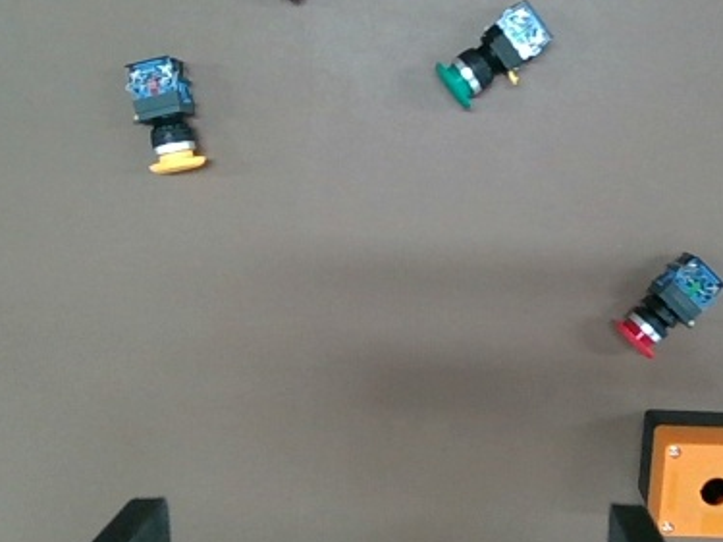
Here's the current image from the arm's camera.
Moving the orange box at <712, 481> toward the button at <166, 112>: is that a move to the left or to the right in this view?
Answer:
left
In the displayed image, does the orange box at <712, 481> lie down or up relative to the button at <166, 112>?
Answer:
down
